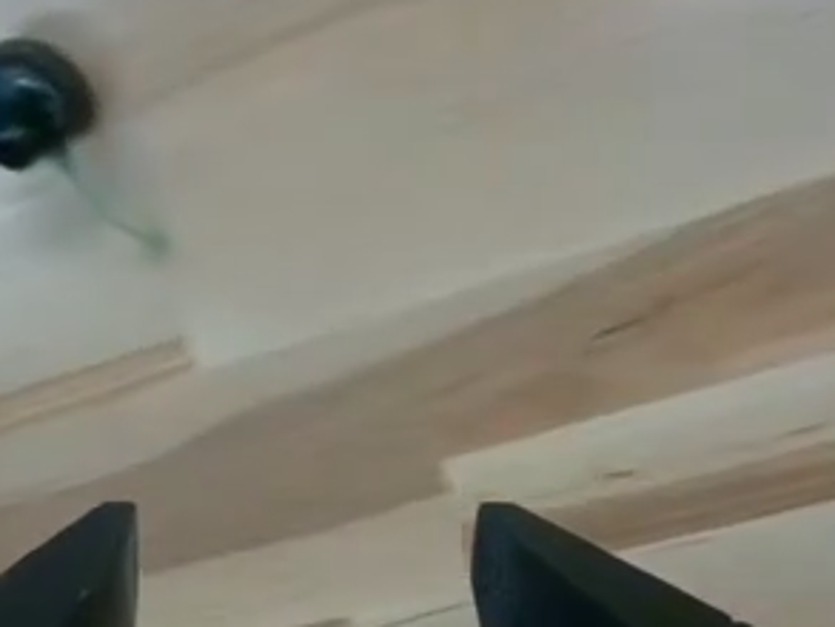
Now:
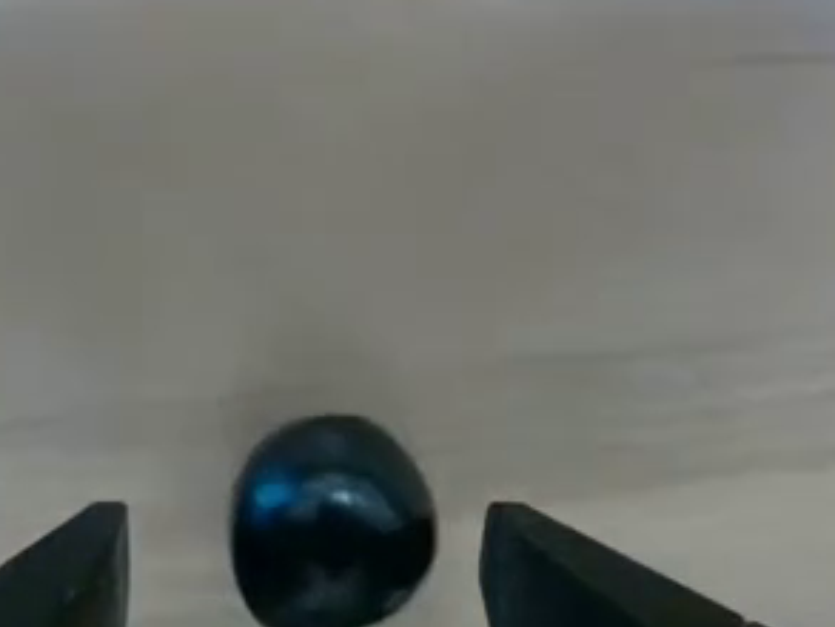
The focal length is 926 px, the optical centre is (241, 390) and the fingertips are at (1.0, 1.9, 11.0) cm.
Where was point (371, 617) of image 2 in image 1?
[50, 144]
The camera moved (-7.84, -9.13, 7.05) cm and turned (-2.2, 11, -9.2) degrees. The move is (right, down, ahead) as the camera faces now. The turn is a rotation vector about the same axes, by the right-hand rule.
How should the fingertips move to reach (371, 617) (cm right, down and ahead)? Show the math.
Match in image 1: (50, 144)
Lens distortion: small
Corrected for the turn = (50, 144) rotated by (2.2, -11, 9.2) degrees = (-99, 46)
Shift in y = 46 - 617 = -571 px
Pixels from centre = 46 - 390 = -344 px
Depth = (focal length · move down - pixels from centre · move ahead) / shift = (926 · (-9.13) - (-344) · 7.05) / (-571) = (-8454.38 - (-2425.2)) / (-571) = -6029.18 / (-571) = 10.6 cm
Right of the camera = (x - centre x) · depth / focal length = (371 - 241) · 10.6 / 926 = 1.5 cm
Down from the camera = (y - centre y) · depth / focal length = (617 - 390) · 10.6 / 926 = 2.6 cm
From the fingertips = (right, down, depth) - fingertips = (1.5, 2.6, 10.6) - (1.0, 1.9, 11.0) = (0.5, 0.7, -0.4) cm
Between the fingers? yes
